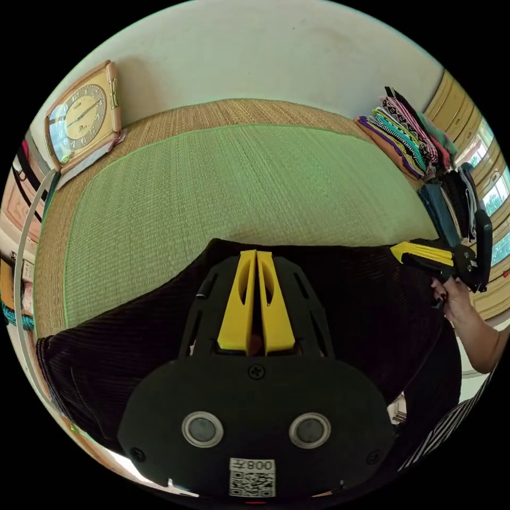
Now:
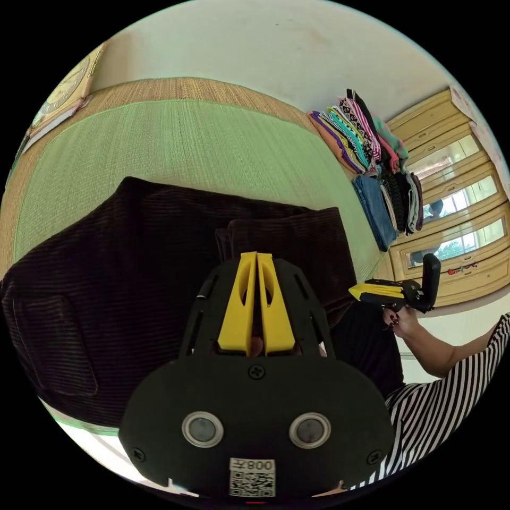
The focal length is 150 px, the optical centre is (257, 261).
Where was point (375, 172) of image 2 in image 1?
[432, 175]
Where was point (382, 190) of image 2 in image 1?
[443, 195]
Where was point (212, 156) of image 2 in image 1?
[297, 194]
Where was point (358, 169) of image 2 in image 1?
[418, 174]
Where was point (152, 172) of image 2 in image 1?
[236, 223]
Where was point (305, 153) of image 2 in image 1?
[374, 171]
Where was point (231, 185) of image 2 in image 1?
[326, 231]
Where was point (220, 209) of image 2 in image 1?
[328, 270]
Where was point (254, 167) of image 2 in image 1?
[341, 201]
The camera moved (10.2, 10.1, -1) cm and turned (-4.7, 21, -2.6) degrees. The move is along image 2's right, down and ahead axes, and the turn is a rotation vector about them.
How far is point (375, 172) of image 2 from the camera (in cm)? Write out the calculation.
Same point in image 1: (432, 175)
Lens distortion: too large to triangulate
Depth ≈ 97.9 cm
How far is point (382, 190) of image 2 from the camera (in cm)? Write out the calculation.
Same point in image 1: (443, 195)
Lens distortion: too large to triangulate
Depth ≈ 98.6 cm
